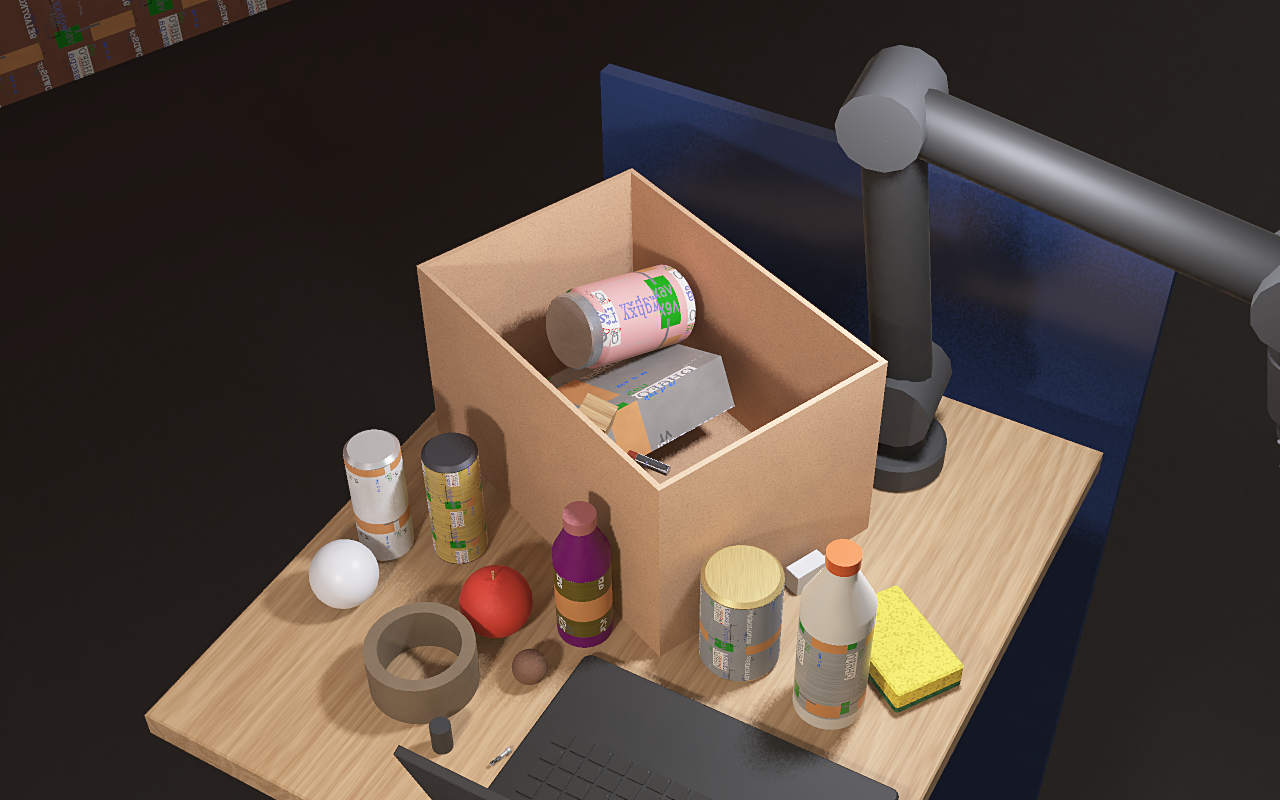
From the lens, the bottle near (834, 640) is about 1.39 meters away.
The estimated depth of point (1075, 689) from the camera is 2.60 meters.
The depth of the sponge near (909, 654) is 1.50 meters.
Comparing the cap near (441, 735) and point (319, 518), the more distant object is point (319, 518).
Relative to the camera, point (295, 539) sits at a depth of 2.85 meters.
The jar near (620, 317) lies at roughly 1.63 meters from the camera.
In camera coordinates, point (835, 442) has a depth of 1.52 meters.
